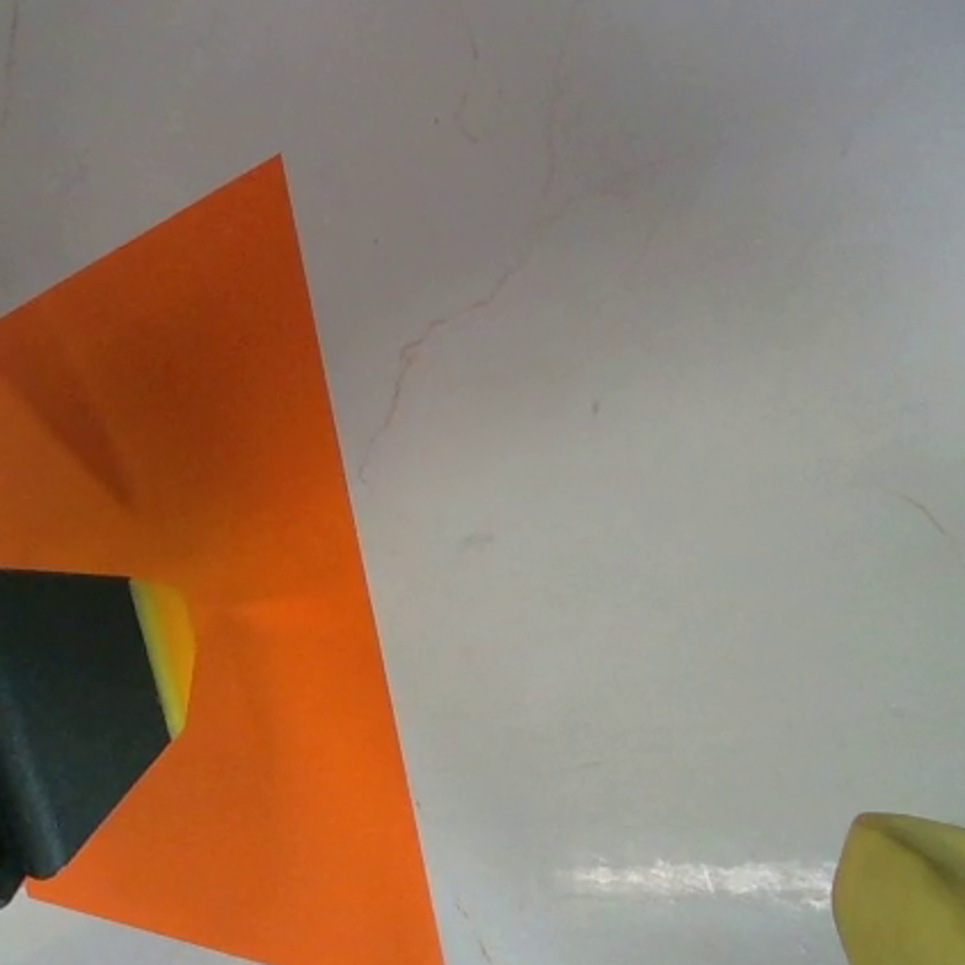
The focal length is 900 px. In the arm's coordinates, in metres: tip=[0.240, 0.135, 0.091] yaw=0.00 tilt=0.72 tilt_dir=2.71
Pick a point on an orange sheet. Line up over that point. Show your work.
Orange sheet: at (138, 424)
Spot straight below the gripper: (681, 666)
Offset right in the picture ≈ -0.151 m
Offset up in the picture ≈ 0.035 m
Picture right, in the arm's axes = (cos(yaw), sin(yaw)) = (cos(0.00), sin(0.00)) = (1.000, 0.000)
Picture up, in the arm's axes = (-sin(yaw), cos(yaw)) = (0.000, 1.000)
Move = offset right * picture right + offset up * picture up = -0.151 * (1.000, 0.000) + 0.035 * (0.000, 1.000) = (-0.151, 0.035) m
New position = tip + move = (0.240, 0.135) + (-0.151, 0.035) = (0.089, 0.170) m
Length of the move = sqrt((-0.151)^2 + 0.035^2) = 0.155 m
Lined up already (within 0.02 m)? 0.155 >= 0.02, so no
